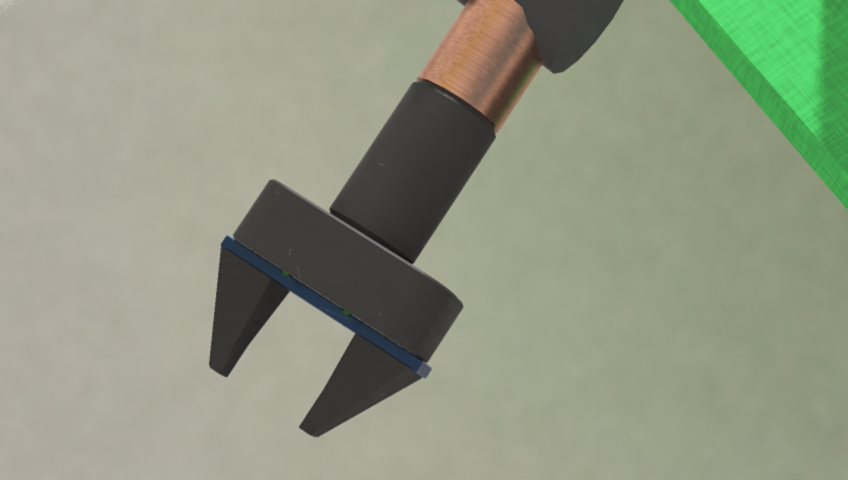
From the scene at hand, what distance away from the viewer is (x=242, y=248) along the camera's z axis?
799mm

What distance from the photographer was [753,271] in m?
1.825

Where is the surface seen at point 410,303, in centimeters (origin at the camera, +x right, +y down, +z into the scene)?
(-0.6, 2.8, 76.0)

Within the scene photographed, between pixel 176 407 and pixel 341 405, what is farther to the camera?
pixel 176 407

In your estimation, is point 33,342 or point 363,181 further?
point 33,342

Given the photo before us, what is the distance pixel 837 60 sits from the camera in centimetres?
101.1

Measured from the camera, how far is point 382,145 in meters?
0.787

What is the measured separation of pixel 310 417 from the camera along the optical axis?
30.65 inches

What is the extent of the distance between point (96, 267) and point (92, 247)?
2.3 cm

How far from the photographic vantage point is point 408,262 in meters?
0.765

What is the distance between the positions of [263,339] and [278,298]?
1001 mm

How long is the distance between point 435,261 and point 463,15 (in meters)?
1.042

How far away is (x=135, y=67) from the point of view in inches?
75.42

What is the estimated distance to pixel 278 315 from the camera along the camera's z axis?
1811 millimetres

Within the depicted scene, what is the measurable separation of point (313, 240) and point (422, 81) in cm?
9.0

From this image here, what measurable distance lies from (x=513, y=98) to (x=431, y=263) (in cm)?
103.9

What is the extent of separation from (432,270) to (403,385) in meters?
1.041

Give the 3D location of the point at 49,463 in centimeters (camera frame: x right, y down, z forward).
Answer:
(-38.0, 22.7, 175.5)

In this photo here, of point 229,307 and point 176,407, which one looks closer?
point 229,307

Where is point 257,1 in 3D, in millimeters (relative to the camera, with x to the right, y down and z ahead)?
(-187, -268, 1945)

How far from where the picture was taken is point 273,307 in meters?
0.809
